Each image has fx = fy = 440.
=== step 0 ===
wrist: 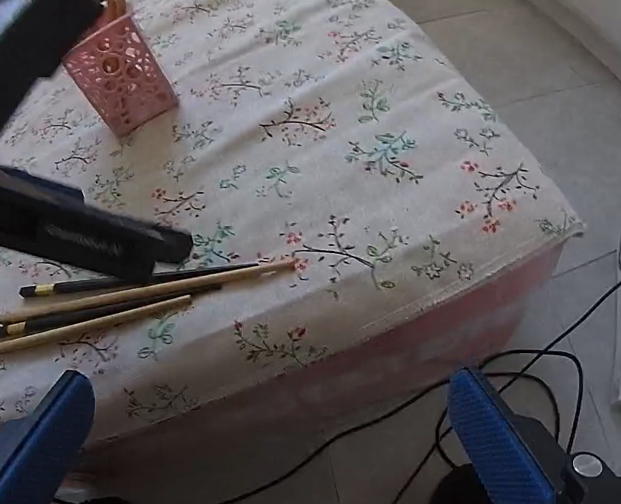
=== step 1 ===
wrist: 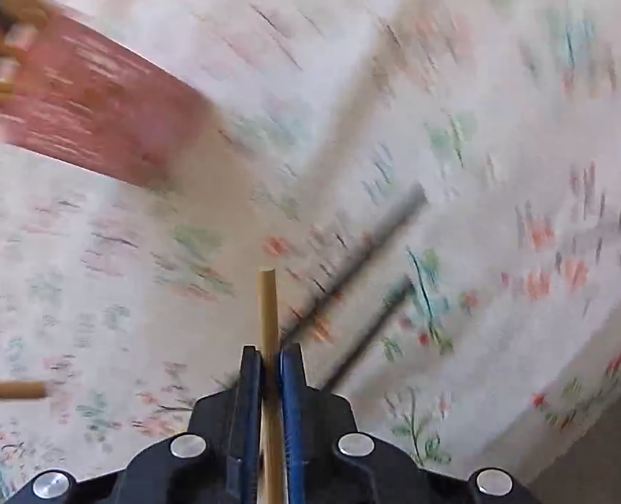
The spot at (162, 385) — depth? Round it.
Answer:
9 in
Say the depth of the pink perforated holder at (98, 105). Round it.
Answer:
8 in
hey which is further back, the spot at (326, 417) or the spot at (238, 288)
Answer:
the spot at (238, 288)
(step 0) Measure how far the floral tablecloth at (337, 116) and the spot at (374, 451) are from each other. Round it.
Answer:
13 in
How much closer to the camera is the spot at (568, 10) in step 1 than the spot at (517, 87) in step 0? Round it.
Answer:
20 in
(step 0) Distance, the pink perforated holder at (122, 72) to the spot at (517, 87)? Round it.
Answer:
25 in
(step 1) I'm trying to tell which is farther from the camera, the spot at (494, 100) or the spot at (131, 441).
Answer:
the spot at (131, 441)
